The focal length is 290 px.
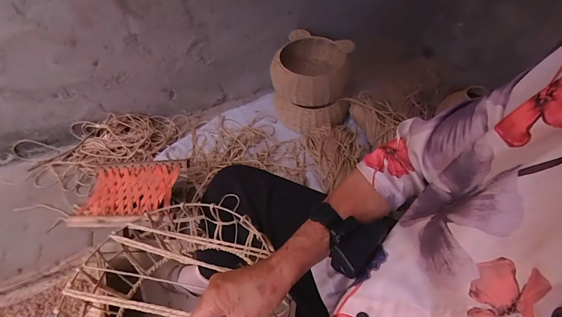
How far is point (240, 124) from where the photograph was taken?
1.287m

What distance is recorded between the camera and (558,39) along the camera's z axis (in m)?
1.417

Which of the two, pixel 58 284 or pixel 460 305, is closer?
pixel 460 305

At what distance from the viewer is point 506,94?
0.245 meters

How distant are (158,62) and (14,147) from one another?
0.686 meters

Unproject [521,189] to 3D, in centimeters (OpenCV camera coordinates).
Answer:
(16.6, 2.1, 20.1)

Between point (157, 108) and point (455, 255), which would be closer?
point (455, 255)

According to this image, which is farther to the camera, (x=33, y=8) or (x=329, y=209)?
(x=33, y=8)

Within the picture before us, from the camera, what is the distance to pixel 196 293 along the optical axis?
77.7 centimetres

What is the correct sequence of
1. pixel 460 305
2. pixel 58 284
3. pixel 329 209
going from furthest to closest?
pixel 58 284 > pixel 329 209 > pixel 460 305

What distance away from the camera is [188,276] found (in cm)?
79.0

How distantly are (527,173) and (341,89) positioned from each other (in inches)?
38.34

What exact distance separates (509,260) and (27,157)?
1.562m

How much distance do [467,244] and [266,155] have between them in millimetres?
964

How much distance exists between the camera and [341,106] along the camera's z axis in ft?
3.942

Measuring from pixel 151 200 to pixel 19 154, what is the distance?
0.803 meters

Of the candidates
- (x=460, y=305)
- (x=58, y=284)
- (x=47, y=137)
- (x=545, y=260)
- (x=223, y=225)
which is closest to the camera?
(x=545, y=260)

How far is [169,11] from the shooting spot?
1025 millimetres

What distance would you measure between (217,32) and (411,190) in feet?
3.348

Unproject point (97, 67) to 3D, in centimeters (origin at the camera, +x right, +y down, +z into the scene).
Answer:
(-66.8, -32.9, 105.9)

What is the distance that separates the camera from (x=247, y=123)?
1.332 metres

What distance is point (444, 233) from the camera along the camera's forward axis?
0.247 metres

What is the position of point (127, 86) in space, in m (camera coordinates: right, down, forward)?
(-0.615, -0.285, 1.164)
